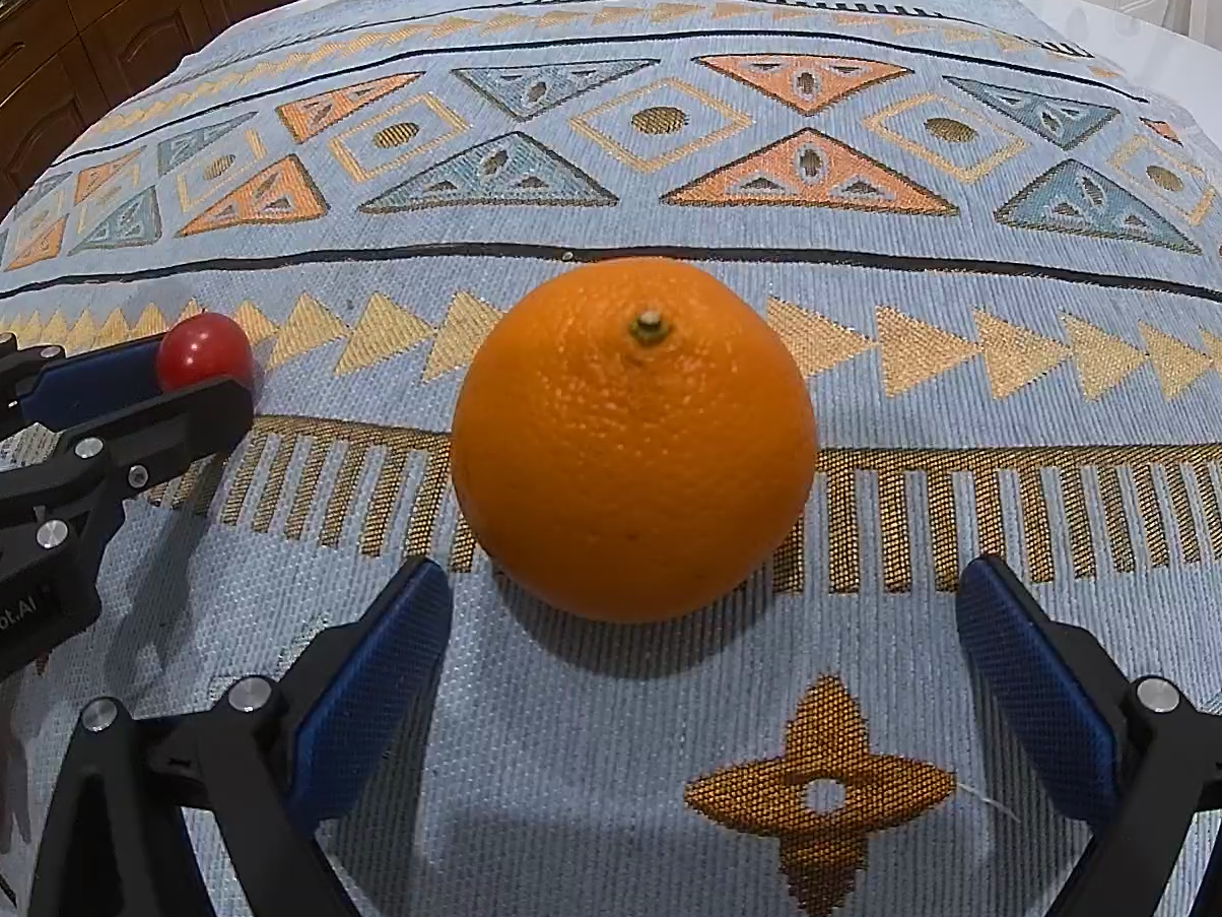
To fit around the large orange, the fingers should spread 52 millimetres.
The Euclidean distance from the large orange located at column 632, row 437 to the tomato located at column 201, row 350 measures 122 millimetres.
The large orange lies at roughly 76 millimetres from the camera.
